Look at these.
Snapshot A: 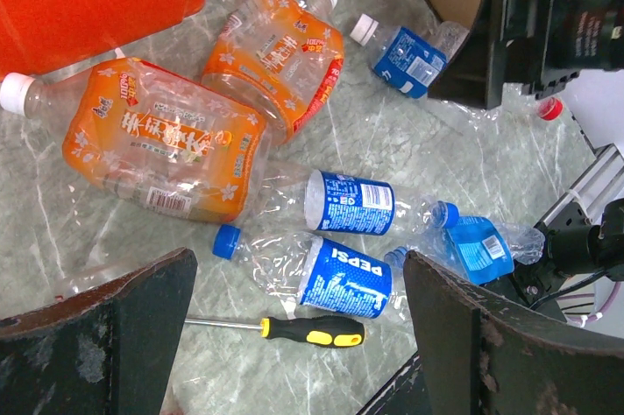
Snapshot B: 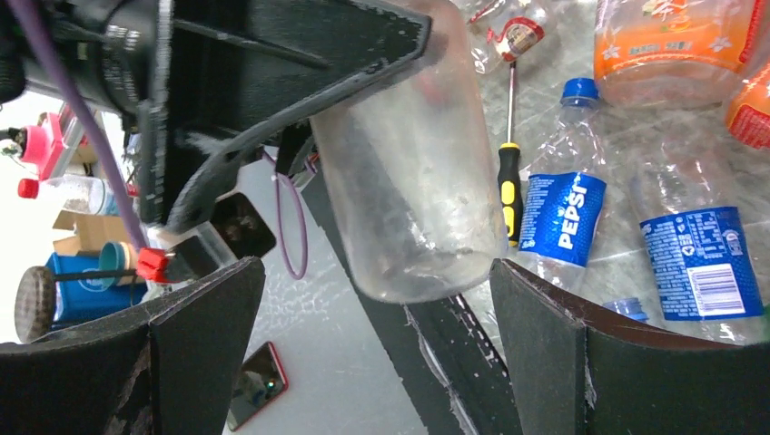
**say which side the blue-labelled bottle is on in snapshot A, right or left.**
right

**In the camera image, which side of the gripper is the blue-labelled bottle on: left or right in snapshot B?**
right

